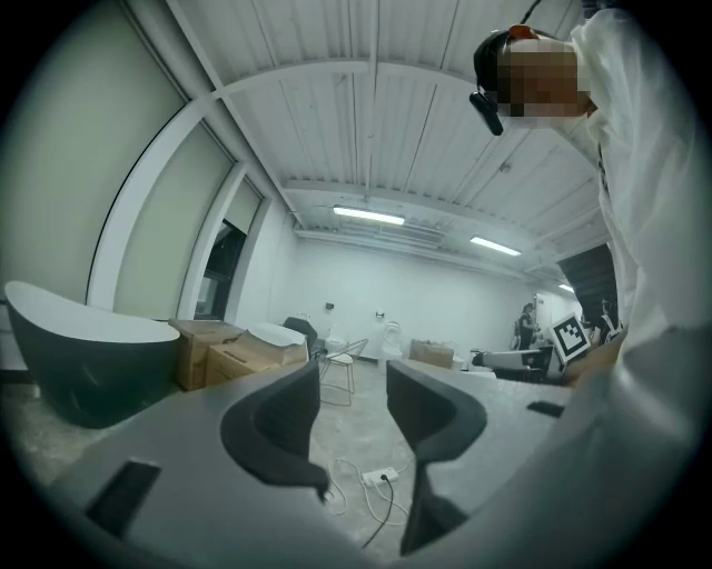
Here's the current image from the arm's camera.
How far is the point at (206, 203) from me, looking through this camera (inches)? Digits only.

57.1

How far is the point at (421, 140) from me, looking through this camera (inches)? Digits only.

55.0

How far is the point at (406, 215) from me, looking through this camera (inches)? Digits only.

110.2

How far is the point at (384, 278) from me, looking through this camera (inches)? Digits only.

143.6

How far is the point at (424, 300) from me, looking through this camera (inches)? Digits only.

138.9

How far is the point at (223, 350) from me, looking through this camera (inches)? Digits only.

43.7

